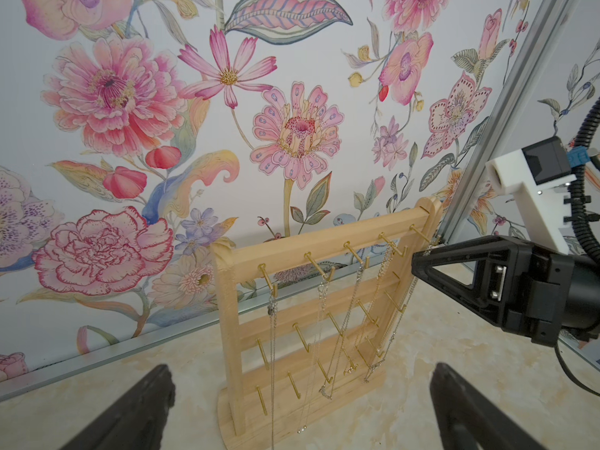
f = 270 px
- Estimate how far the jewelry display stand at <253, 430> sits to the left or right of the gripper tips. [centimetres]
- The sideways correction needed to align the end effector with the jewelry display stand at <253, 430> is 6.4 centimeters left.
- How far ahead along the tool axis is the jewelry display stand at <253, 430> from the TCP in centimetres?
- Depth-wise, along the approach, the jewelry display stand at <253, 430> lies in front of the fingers by 13.0 centimeters.
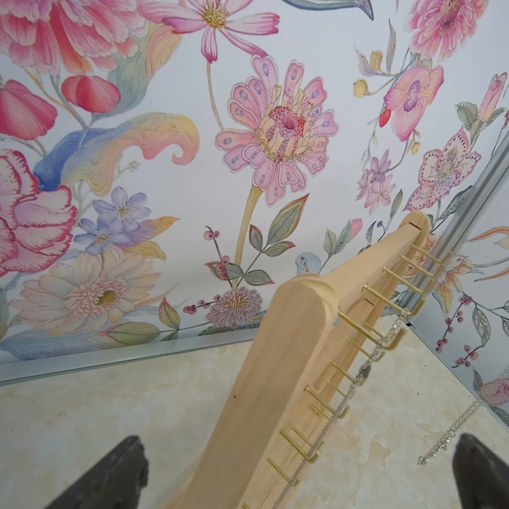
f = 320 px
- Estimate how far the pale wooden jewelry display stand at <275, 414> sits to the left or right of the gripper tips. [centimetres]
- The sideways correction needed to align the end effector with the pale wooden jewelry display stand at <275, 414> is 1.2 centimeters left.
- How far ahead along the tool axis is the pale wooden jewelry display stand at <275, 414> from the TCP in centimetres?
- Depth-wise, along the approach, the pale wooden jewelry display stand at <275, 414> lies in front of the fingers by 4.2 centimeters.
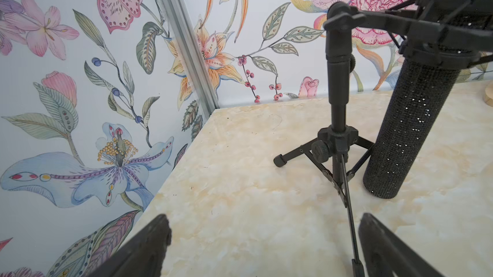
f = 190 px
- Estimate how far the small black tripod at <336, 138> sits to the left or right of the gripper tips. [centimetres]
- The sideways correction needed to align the end effector with the small black tripod at <336, 138> is 7.1 centimeters right.
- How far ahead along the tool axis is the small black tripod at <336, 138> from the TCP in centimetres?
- Depth-wise, along the approach, the small black tripod at <336, 138> lies in front of the fingers by 10.3 centimeters.
